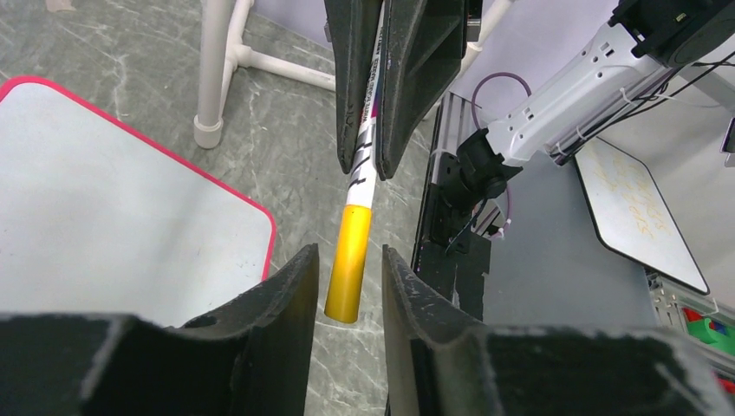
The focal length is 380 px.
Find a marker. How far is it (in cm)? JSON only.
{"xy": [345, 283], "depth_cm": 12.8}
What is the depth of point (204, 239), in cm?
38.9
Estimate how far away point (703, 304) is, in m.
0.749
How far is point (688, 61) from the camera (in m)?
0.384
